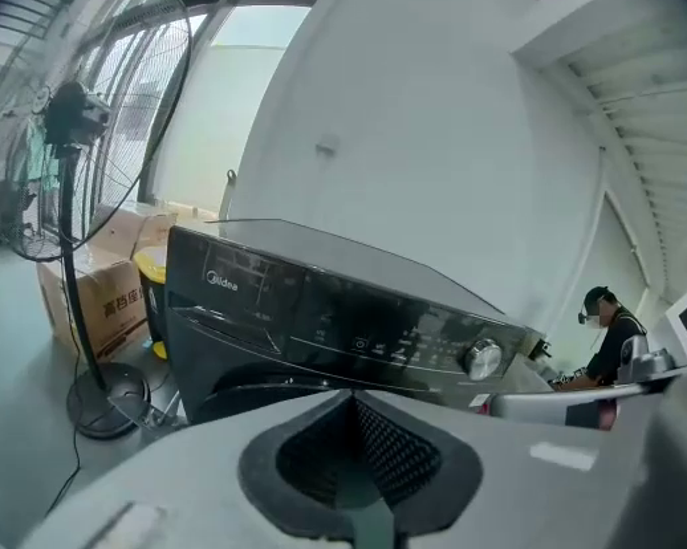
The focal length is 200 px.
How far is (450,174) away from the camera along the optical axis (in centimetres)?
86.8

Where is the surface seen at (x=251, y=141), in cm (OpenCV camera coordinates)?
(-42.0, -62.1, 80.1)

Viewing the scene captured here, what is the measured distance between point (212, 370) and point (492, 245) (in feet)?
4.218

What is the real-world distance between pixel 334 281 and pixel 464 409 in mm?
339

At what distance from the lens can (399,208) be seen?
2.984 ft

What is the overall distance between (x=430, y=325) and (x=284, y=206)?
0.861 m

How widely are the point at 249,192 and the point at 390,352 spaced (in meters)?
0.939

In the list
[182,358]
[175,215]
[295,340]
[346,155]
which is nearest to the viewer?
[295,340]

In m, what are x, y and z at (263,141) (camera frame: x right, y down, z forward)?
(-0.364, -0.617, 0.808)

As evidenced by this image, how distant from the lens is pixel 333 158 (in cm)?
85.1

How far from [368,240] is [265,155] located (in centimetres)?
61.8

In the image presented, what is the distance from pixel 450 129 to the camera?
0.812 meters

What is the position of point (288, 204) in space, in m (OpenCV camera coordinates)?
(-0.254, -0.326, 0.900)

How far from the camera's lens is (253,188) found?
867 millimetres

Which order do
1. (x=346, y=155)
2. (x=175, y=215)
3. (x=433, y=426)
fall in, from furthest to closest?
(x=175, y=215) → (x=346, y=155) → (x=433, y=426)

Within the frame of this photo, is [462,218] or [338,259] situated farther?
[462,218]

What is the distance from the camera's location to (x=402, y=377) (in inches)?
9.78

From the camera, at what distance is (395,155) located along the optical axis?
0.849 m

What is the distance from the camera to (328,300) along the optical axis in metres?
0.220

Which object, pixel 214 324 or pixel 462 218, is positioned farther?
pixel 462 218

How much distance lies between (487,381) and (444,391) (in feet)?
0.292

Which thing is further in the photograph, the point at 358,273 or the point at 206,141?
the point at 206,141

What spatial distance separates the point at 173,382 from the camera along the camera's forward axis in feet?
2.252
